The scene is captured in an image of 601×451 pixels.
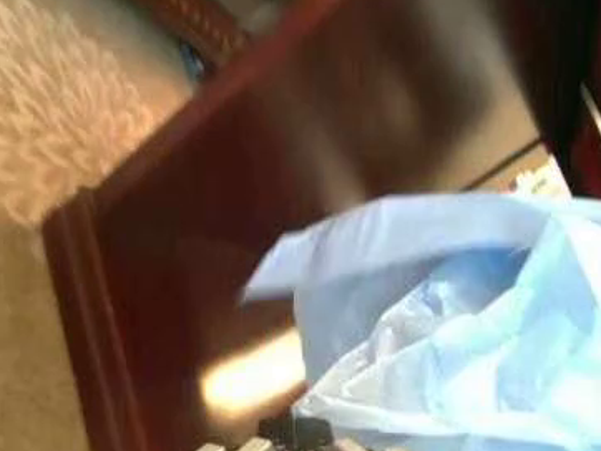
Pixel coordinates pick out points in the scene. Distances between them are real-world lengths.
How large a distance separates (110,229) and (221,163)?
0.147 meters

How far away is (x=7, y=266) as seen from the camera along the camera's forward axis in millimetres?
583

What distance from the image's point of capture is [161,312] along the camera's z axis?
2.183ft

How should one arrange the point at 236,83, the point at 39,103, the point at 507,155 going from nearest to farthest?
the point at 236,83 → the point at 39,103 → the point at 507,155

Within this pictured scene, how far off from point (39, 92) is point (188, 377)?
368mm

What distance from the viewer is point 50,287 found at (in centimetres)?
62.6

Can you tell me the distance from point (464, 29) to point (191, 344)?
1.525ft

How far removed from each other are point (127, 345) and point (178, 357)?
0.093 m

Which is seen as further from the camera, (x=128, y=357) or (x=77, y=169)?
(x=77, y=169)

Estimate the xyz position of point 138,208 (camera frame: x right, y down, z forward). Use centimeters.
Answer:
(-19.6, -1.5, 64.1)

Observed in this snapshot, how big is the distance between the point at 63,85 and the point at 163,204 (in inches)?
11.07

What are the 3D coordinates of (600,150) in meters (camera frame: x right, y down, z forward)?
(0.558, -0.105, 1.049)

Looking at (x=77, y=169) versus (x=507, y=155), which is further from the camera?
(x=507, y=155)

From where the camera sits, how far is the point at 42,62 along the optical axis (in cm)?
77.3

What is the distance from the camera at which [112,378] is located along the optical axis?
58.4 cm

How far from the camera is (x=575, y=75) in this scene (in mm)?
996

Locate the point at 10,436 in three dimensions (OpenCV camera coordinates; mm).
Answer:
(-285, 156, 506)

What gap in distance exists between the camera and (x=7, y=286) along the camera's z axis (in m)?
0.573

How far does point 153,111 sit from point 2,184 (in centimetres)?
42.3

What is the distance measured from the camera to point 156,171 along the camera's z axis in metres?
0.613

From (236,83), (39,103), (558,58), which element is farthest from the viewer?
(558,58)

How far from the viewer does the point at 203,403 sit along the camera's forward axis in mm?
686
